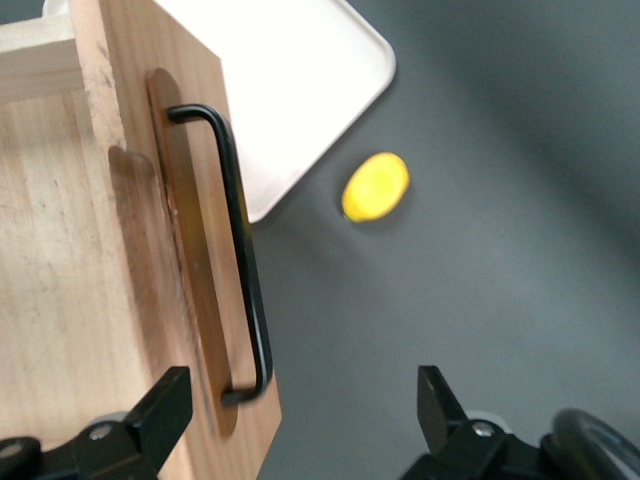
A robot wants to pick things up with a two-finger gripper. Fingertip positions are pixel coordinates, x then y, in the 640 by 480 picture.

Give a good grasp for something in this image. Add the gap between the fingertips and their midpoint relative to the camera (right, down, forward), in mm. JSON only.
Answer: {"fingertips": [[351, 167], [399, 210]], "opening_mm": 74, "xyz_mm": [58, -59, 442]}

